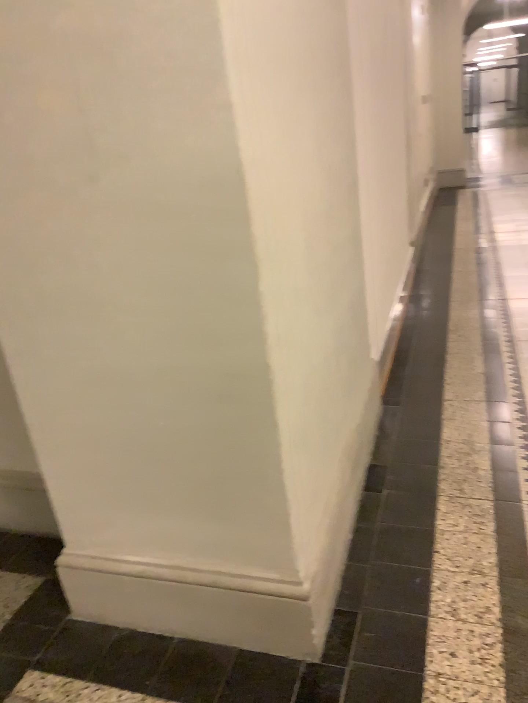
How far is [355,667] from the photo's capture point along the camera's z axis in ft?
5.29

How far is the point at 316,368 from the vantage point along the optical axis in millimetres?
2025

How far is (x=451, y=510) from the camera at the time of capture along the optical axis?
2141 mm

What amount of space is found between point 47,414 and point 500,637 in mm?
1431

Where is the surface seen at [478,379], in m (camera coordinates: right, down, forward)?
(1.15, 0.19, 3.12)

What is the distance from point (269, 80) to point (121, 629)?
1.69 metres

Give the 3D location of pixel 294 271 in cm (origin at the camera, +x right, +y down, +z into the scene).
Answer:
(10, -22, 178)

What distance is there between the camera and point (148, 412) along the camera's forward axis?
59.8 inches

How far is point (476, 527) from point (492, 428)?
733mm

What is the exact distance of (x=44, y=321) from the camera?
1500mm

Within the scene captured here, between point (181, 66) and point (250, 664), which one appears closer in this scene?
point (181, 66)

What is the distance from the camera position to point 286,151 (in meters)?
1.72

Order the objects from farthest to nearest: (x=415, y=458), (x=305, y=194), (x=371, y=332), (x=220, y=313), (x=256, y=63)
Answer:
(x=371, y=332)
(x=415, y=458)
(x=305, y=194)
(x=256, y=63)
(x=220, y=313)

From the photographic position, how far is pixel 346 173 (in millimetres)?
2867

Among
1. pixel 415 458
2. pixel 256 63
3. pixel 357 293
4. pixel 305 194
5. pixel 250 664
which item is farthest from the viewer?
pixel 357 293

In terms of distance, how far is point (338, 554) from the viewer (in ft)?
6.63

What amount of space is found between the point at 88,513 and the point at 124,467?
0.24m

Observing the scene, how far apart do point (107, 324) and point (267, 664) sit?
3.47ft

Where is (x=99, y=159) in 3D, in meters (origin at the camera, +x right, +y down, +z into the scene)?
(-0.36, -0.40, 1.28)

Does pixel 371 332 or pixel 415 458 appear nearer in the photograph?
pixel 415 458

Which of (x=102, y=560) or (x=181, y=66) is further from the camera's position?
(x=102, y=560)

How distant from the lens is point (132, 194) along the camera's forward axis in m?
1.29

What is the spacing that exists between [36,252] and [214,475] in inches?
28.2
